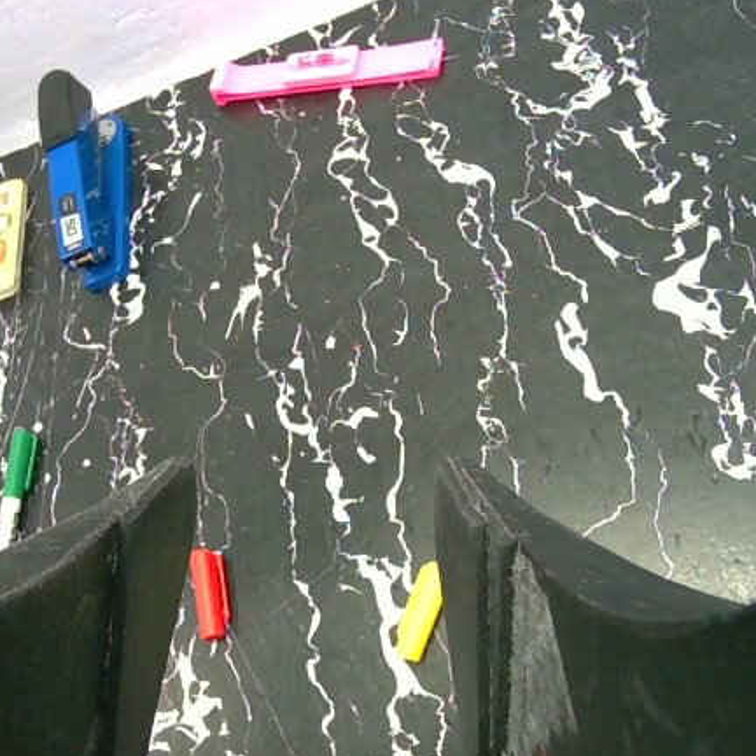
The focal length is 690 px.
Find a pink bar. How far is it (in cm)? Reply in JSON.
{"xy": [321, 70], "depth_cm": 43.8}
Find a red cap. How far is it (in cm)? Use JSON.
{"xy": [207, 566], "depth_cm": 32.5}
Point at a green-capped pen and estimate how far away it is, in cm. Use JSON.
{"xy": [25, 443], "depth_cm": 39.6}
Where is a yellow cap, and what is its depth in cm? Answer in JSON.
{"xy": [426, 601], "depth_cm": 28.7}
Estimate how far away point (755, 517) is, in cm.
26.7
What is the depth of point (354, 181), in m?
0.407
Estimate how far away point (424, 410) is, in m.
0.332
